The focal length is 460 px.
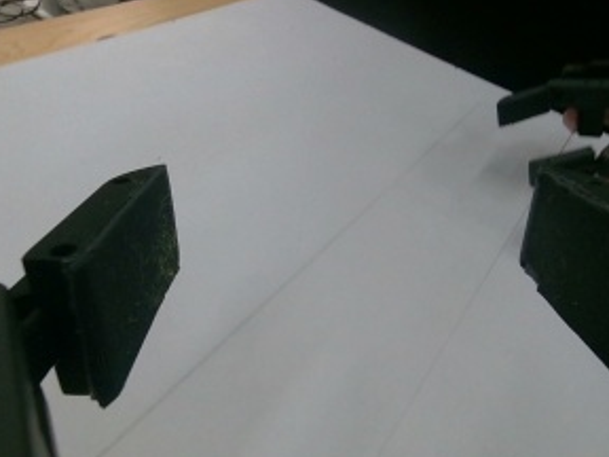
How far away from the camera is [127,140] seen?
1.087ft

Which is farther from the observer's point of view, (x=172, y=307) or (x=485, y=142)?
(x=485, y=142)

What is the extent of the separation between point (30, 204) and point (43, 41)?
26.2 cm

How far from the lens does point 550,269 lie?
0.09 m

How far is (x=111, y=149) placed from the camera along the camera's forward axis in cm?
32.2

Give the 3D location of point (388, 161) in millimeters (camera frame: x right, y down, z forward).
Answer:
(68, -54, 369)

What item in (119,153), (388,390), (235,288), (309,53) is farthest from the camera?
(309,53)

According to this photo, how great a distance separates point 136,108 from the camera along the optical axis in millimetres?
361

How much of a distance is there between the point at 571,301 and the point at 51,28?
542 mm

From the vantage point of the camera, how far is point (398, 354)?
0.24 meters

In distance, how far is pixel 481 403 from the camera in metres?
0.23

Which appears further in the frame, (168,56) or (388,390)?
(168,56)

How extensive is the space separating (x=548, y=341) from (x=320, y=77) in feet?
1.02

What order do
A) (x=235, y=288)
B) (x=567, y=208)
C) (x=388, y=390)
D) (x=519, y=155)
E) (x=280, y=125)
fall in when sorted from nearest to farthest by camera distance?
(x=567, y=208) < (x=388, y=390) < (x=235, y=288) < (x=280, y=125) < (x=519, y=155)

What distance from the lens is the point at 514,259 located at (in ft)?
1.02

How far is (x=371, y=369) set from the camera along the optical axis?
0.770 ft

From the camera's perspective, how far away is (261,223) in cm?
29.5

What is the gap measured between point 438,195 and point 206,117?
19.2cm

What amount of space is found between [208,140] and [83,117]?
92mm

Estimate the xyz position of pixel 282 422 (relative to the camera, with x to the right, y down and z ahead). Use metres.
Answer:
(-0.010, 0.088, 0.208)

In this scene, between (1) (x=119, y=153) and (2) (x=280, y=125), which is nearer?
(1) (x=119, y=153)

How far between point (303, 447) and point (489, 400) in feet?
0.33

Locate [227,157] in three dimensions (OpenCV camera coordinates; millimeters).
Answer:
(-55, -51, 336)
